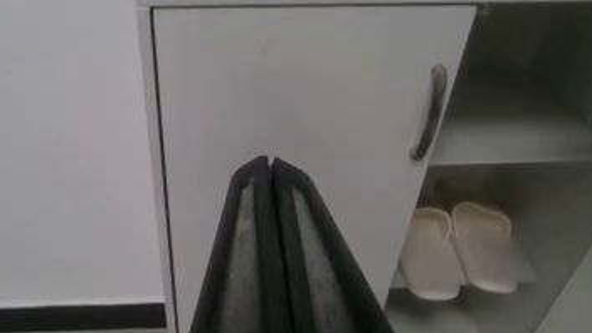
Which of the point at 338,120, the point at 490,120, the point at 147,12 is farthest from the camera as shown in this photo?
the point at 490,120

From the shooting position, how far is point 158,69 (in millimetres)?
380

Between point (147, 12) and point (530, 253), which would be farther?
point (530, 253)

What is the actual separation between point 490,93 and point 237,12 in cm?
41.7

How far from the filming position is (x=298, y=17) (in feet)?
1.253

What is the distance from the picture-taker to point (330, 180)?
1.571 feet

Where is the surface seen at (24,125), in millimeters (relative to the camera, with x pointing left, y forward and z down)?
(351, 681, -55)

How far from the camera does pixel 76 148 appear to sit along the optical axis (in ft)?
2.346

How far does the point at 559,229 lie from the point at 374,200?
0.303 meters

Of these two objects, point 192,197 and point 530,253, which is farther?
point 530,253

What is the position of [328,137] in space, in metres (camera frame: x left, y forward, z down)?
(-0.025, 0.449, -0.023)

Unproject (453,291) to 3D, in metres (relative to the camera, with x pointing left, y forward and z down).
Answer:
(-0.185, 0.680, 0.150)

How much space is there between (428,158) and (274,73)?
0.535 ft

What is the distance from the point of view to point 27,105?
0.666m

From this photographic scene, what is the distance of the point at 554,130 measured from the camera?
63.9cm

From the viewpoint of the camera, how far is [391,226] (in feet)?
1.737

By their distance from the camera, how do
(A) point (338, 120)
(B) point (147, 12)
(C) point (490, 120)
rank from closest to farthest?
1. (B) point (147, 12)
2. (A) point (338, 120)
3. (C) point (490, 120)

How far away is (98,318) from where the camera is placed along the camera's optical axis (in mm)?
921

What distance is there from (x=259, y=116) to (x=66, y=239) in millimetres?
531

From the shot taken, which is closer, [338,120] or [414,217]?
[338,120]

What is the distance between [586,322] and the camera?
66.5 centimetres

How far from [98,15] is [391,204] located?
38.6 cm

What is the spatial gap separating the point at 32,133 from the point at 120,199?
0.511ft
